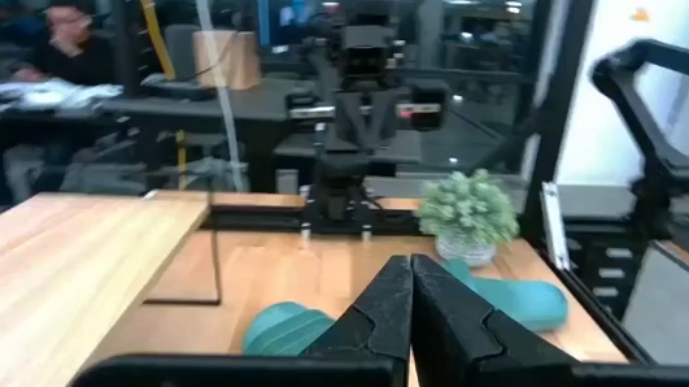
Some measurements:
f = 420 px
Which is further off, the spot at (636, 105) or the spot at (11, 129)? Format: JSON
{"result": "spot at (11, 129)"}
What's the depth to the spot at (517, 381)? [millimeters] Format: JSON
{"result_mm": 42}
How much distance separates the camera from the spot at (11, 38)? [millimeters] Format: JSON
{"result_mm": 2554}
Work out how far the spot at (492, 5) is from the spot at (501, 160). [millimeters] Format: JSON
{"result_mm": 3067}
Answer this for the image: the spot at (302, 330) closer to the camera than the spot at (501, 160)? Format: JSON
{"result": true}
Guess how far the spot at (492, 5) is from the lens. [millimeters] Format: JSON
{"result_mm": 3271}
